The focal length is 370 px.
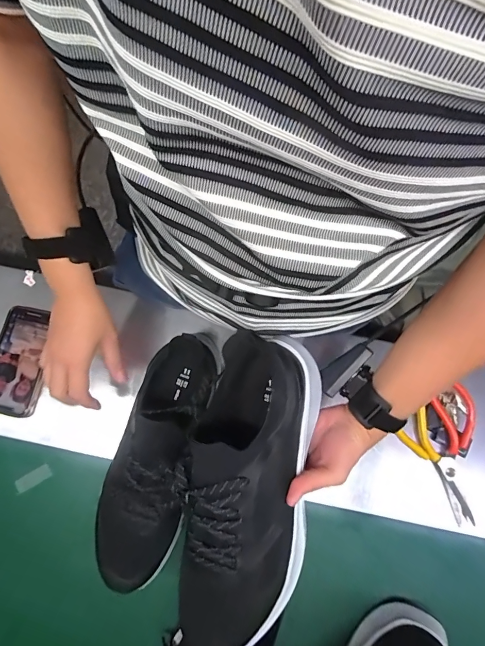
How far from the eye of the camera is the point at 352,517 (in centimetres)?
59.8

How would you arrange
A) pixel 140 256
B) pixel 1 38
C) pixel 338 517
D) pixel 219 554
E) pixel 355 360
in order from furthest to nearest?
pixel 338 517 → pixel 140 256 → pixel 355 360 → pixel 219 554 → pixel 1 38

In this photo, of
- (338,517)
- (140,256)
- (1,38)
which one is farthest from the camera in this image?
(338,517)

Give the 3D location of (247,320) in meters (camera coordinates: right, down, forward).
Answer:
(0.005, -0.002, 0.371)

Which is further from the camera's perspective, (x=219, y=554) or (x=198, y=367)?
(x=198, y=367)

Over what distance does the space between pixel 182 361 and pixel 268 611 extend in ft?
0.945

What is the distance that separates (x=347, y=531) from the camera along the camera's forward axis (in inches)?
22.61

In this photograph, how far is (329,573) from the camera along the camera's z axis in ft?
1.781

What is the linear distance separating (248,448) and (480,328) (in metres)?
0.223

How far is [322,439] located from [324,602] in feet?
0.927

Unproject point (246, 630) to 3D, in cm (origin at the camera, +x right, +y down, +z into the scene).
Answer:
(0.3, 28.3, 34.6)

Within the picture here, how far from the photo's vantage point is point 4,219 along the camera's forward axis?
4.381ft

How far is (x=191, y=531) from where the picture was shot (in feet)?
1.159

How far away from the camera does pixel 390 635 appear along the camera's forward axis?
18.18 inches

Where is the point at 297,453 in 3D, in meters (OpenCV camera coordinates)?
(0.055, 0.131, 0.377)

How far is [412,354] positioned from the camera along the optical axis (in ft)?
1.191

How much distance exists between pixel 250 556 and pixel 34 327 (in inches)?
16.49

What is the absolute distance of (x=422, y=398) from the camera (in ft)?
1.169

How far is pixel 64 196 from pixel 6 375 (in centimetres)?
30.7

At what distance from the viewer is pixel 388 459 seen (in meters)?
0.550

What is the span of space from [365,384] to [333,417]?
2.02 inches

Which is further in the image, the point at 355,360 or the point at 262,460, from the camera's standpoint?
the point at 355,360

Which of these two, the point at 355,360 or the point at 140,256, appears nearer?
the point at 355,360
